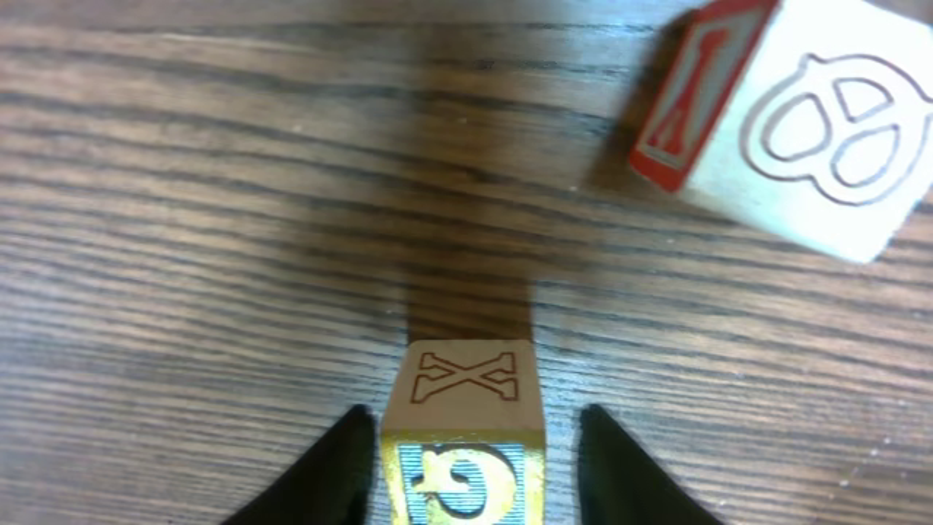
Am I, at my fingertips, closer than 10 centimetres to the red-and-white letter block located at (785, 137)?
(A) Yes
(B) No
(A)

